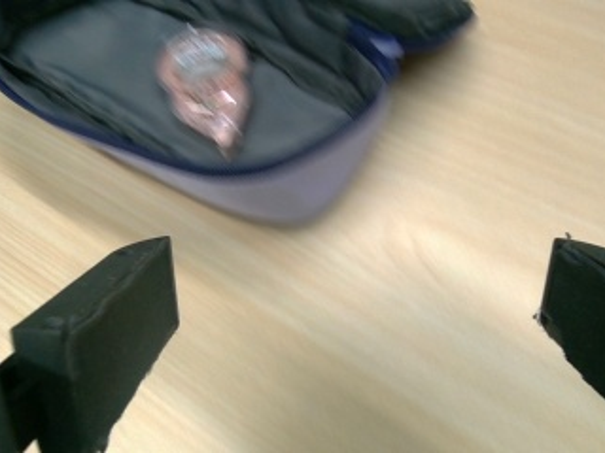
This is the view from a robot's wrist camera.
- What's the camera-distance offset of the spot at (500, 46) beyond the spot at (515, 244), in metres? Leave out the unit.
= 0.066
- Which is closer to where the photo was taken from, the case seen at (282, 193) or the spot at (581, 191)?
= case seen at (282, 193)
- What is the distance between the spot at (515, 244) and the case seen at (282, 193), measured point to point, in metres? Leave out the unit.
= 0.113
